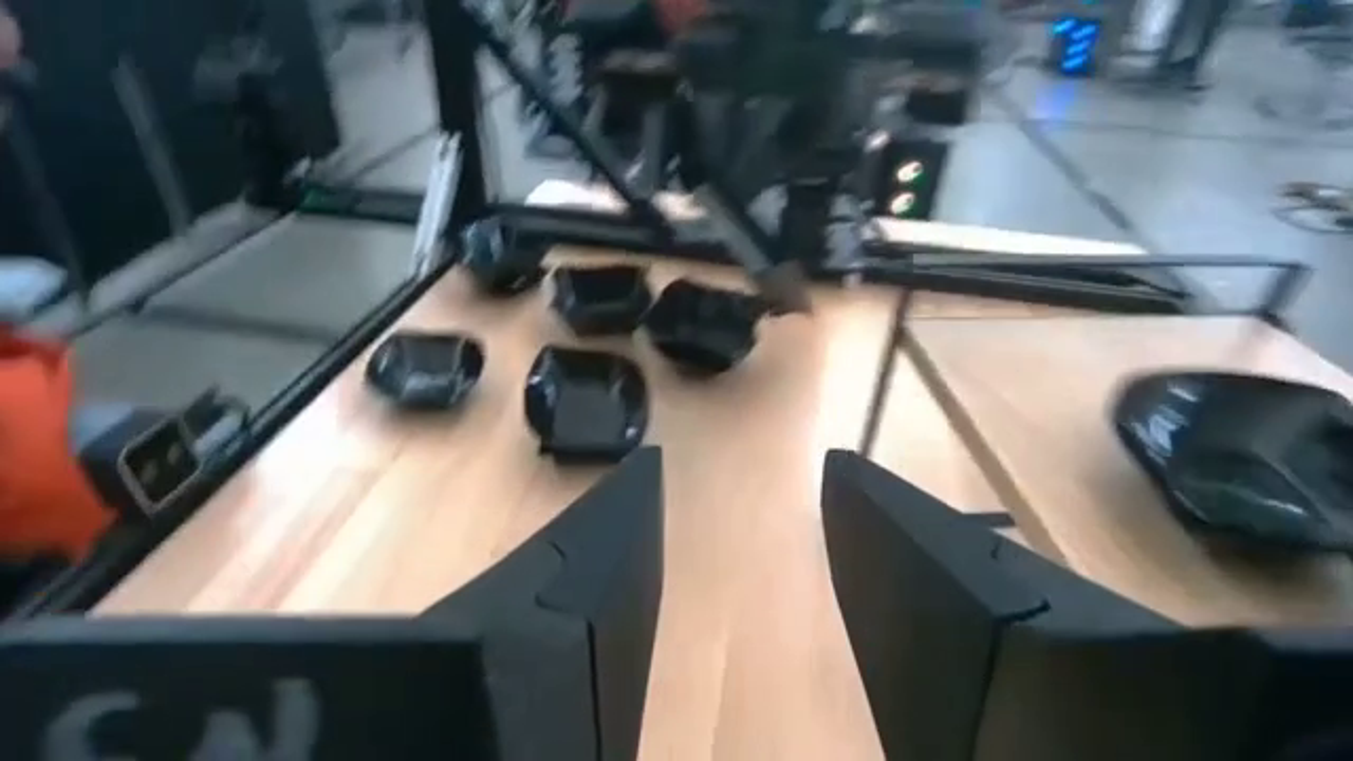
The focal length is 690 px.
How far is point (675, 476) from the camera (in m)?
0.497
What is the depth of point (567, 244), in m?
0.843
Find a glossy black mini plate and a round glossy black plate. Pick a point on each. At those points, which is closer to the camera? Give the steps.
Glossy black mini plate: at (584, 383), depth ≈ 52.9 cm
Round glossy black plate: at (603, 297), depth ≈ 67.9 cm
Comparison: 52.9 < 67.9
Closer to the camera: glossy black mini plate
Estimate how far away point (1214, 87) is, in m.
4.481
